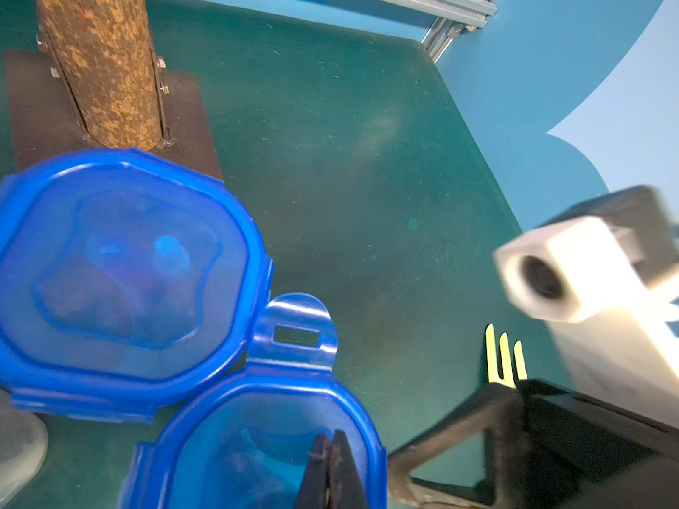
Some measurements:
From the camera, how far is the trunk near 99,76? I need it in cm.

Its depth is about 18.2 cm.

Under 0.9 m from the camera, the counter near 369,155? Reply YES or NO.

YES

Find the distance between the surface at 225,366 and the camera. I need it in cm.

Roughly 9.0 cm.

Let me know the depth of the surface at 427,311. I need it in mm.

It's roughly 330 mm from the lens.

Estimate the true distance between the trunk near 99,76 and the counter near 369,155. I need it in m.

Estimated: 0.272 m.

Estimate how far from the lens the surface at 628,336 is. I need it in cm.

Its depth is about 9.0 cm.

